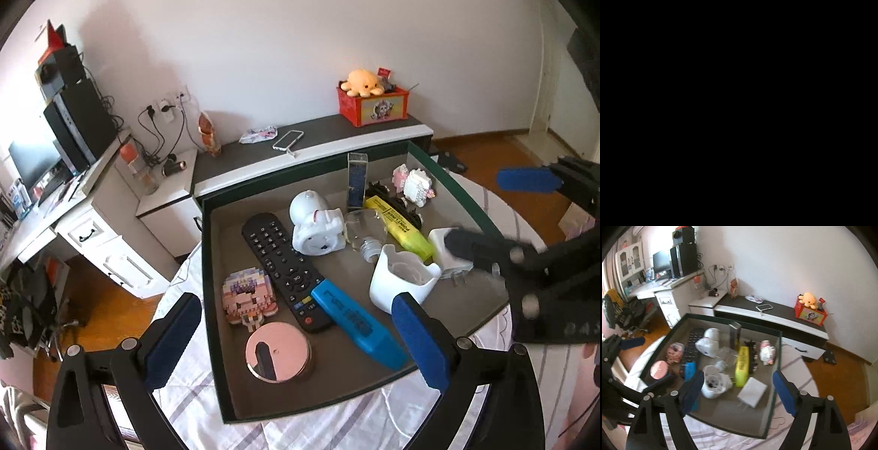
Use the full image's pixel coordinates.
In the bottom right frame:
Of the white charger near <752, 391> and pixel <729, 307>, the one nearer the lens is the white charger near <752, 391>.
Between pixel <698, 384> and pixel <742, 343>, the lens is nearest to pixel <698, 384>.
Between pixel <742, 343> and the white charger near <752, 391>, the distance is 13 centimeters.
The distance between the lens and pixel <799, 303> is 85 centimeters.
The distance of pixel <804, 280> from pixel <698, 384> is about 119 centimeters.
Between pixel <804, 280> and pixel <725, 337>, the one lying at greater depth is pixel <804, 280>.
The distance separating pixel <725, 337> and pixel <799, 303> is roughly 93 centimeters.
